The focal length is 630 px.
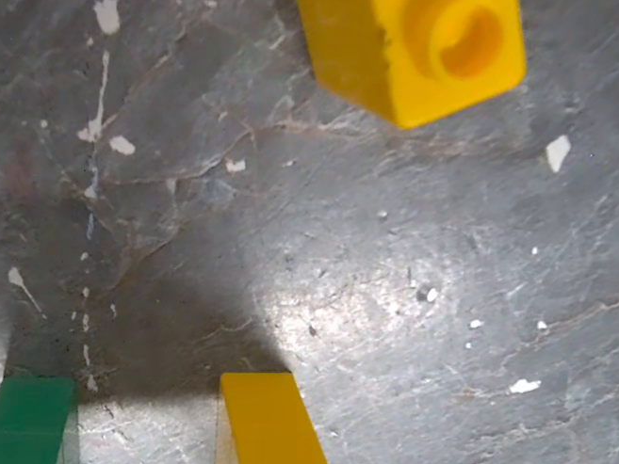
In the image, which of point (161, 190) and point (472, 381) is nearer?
point (161, 190)

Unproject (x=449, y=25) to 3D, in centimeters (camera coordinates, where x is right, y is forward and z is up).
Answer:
(1.4, 8.1, 2.1)

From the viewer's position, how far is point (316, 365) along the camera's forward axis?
0.445 feet

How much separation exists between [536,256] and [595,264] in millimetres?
12

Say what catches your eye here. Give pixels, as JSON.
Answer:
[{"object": "yellow brick", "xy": [279, 447]}, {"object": "green brick", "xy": [15, 447]}]

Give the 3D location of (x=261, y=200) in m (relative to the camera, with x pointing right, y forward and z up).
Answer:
(-0.010, 0.121, 0.005)

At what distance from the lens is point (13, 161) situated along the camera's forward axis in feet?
0.349

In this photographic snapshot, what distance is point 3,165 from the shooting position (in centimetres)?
10.6

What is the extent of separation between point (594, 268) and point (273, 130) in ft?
0.232

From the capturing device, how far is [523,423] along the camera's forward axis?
153 mm

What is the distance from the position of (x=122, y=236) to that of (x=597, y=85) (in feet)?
0.288

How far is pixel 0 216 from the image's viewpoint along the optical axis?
0.356 ft

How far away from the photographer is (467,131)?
0.419ft

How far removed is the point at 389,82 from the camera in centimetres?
8.2

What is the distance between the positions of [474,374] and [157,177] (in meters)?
0.079

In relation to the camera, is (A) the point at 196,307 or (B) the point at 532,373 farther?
(B) the point at 532,373

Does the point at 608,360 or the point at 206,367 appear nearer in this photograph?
the point at 206,367

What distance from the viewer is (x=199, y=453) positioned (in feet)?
0.443
